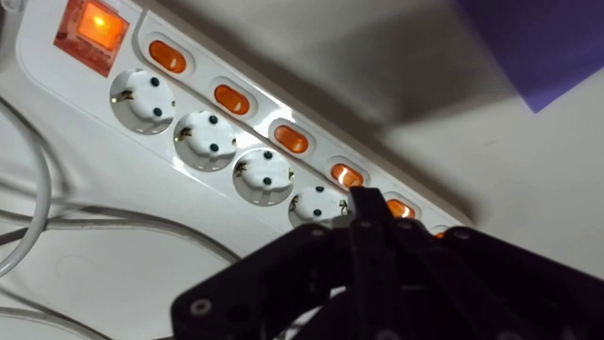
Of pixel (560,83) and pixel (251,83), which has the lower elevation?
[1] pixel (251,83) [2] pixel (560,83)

2

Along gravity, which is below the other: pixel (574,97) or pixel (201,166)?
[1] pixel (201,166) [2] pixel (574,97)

2

